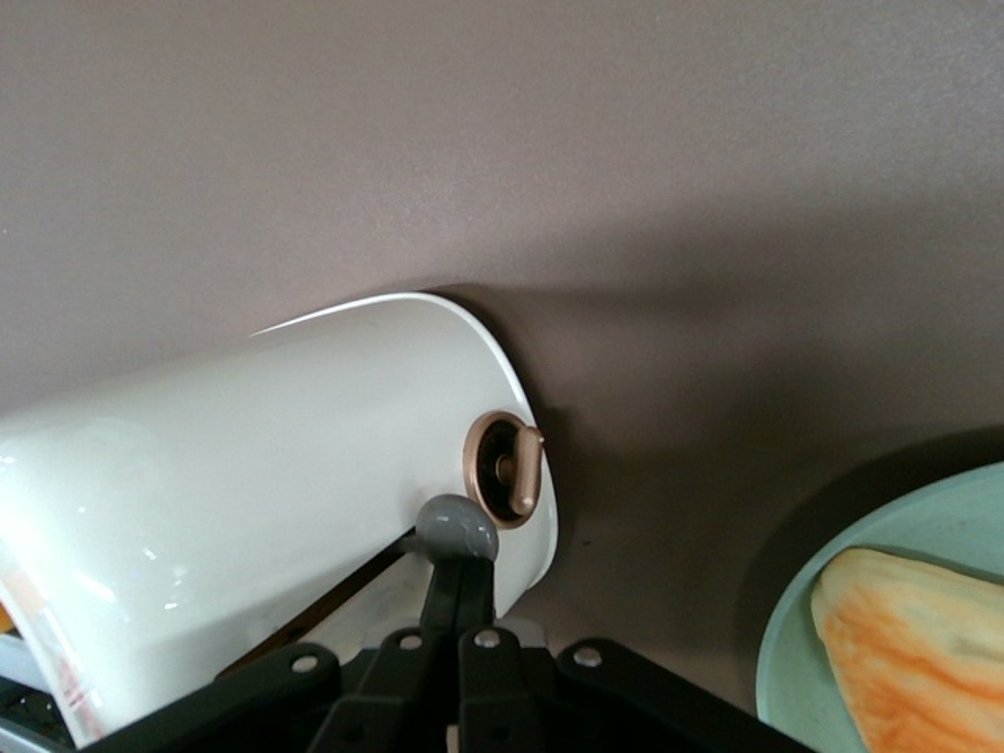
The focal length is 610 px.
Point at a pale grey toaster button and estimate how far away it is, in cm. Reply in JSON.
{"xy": [458, 529], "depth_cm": 16.2}
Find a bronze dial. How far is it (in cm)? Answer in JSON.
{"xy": [505, 468], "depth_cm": 20.0}
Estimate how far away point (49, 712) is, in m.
0.203
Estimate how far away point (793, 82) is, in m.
0.165
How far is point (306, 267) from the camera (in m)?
0.287
